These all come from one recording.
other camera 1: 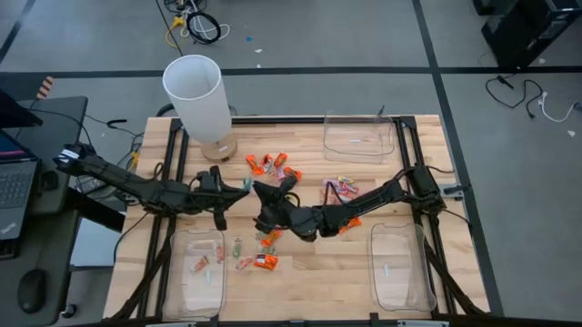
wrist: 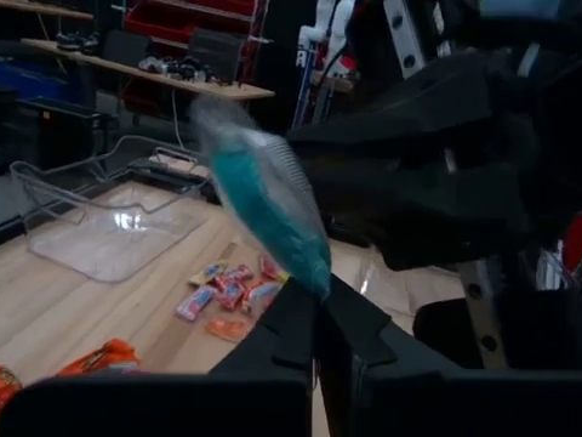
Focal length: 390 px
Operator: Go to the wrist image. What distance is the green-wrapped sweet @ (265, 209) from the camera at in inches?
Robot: 3.6 inches
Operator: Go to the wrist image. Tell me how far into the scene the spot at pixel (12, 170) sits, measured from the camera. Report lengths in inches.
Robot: 16.8 inches
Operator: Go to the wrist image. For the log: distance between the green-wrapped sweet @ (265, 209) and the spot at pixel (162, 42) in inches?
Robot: 141.5 inches
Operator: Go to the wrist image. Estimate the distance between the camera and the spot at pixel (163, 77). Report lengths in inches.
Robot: 99.8 inches
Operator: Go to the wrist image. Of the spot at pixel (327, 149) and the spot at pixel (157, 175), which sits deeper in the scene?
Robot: the spot at pixel (157, 175)
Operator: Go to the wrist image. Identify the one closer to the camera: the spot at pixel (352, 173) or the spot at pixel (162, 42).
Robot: the spot at pixel (352, 173)
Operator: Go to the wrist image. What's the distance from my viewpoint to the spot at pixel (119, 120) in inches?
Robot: 139.5 inches
